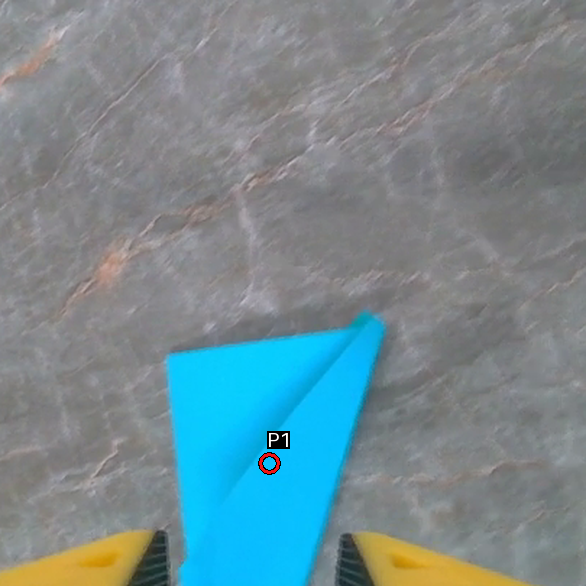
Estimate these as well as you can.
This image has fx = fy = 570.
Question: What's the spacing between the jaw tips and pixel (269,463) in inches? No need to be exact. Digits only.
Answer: 4

